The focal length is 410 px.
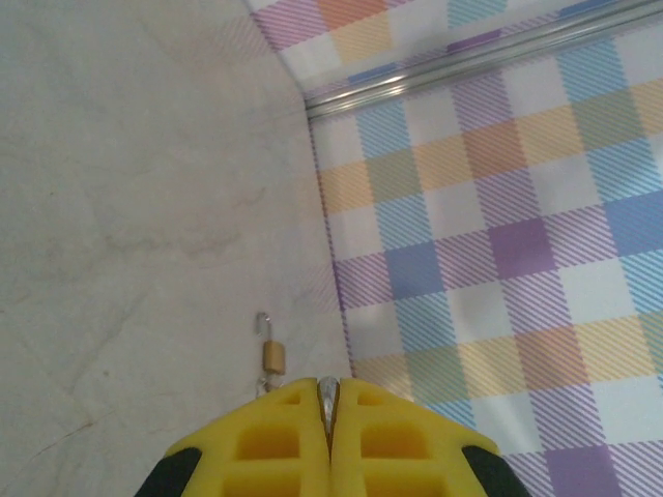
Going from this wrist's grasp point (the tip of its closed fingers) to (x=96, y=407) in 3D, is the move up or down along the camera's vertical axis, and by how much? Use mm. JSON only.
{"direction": "down", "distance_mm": 32}

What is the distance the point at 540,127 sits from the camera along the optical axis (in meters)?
0.68

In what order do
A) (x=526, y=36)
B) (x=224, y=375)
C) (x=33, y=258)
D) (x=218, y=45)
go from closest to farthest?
(x=33, y=258) → (x=224, y=375) → (x=218, y=45) → (x=526, y=36)

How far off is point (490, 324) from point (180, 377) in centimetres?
55.3

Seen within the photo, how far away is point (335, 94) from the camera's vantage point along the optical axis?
0.75m

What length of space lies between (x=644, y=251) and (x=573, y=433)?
0.30 metres

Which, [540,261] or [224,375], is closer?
[224,375]

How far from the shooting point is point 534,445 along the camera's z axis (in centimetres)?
61.4

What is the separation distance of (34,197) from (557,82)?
0.77 meters

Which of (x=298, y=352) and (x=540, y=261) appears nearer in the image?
(x=298, y=352)

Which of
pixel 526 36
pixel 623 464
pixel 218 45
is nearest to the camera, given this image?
pixel 218 45

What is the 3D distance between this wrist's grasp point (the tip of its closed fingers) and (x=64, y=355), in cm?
12.7

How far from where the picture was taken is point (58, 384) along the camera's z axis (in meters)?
0.16

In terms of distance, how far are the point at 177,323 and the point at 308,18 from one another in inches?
19.52

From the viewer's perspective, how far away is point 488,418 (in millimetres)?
636

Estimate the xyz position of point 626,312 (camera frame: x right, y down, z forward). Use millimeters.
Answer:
(453, 94, 607)

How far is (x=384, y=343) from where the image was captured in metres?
0.69

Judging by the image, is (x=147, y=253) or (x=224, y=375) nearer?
(x=147, y=253)

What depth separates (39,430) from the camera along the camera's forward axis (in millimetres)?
146

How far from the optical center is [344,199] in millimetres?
754

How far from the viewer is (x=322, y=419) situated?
72mm

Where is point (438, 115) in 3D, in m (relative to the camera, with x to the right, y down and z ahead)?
(0.203, -0.242, 0.729)

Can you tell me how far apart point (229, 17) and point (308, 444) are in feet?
1.56

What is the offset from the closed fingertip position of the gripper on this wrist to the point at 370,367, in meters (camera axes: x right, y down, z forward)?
(0.076, 0.165, 0.603)

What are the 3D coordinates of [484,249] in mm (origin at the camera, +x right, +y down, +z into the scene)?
(264, -1, 676)

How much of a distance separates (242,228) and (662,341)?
2.067ft

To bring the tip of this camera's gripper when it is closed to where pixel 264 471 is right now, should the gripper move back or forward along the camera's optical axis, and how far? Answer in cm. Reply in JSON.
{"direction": "back", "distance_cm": 3.5}
